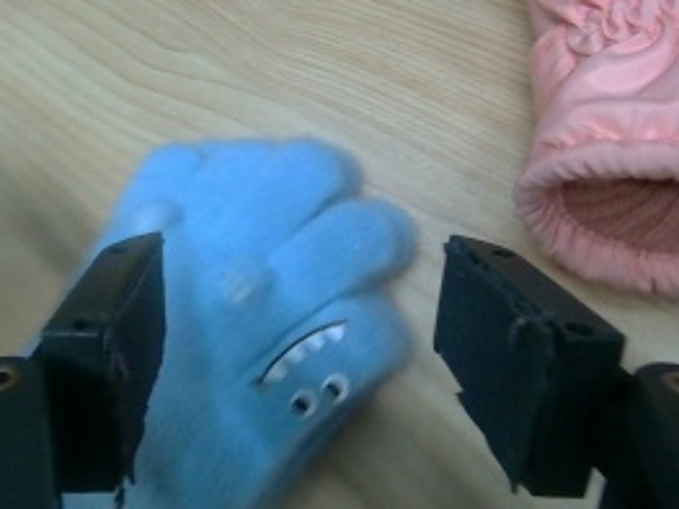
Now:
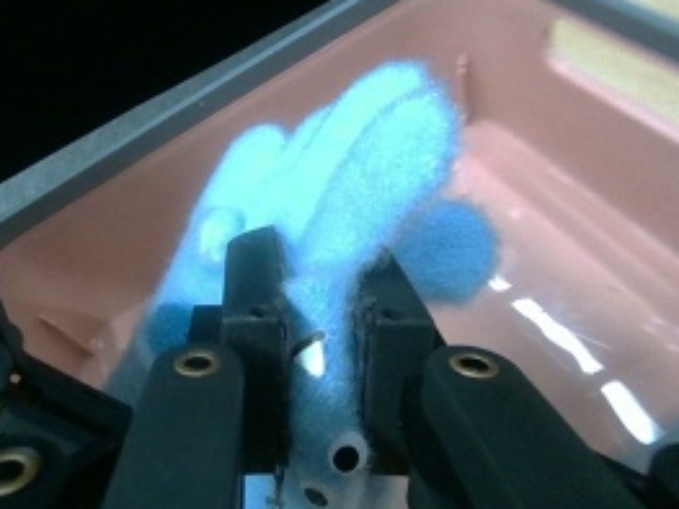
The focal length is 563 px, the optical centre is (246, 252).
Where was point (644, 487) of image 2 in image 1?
on the gripper
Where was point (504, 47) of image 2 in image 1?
out of view
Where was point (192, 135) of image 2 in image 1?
out of view
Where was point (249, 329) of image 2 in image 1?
on the gripper
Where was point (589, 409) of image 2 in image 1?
out of view
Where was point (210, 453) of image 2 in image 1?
on the gripper
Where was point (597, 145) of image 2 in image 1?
out of view
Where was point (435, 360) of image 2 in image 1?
on the gripper
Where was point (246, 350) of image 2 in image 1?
on the gripper
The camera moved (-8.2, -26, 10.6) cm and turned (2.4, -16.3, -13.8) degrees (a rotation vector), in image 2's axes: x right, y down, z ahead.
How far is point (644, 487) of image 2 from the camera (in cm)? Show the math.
In image 1: it moves with the camera, so can't triangulate
Depth ≈ 5.6 cm
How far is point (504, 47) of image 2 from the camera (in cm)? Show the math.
In image 1: out of view, so can't triangulate
Depth ≈ 24.5 cm
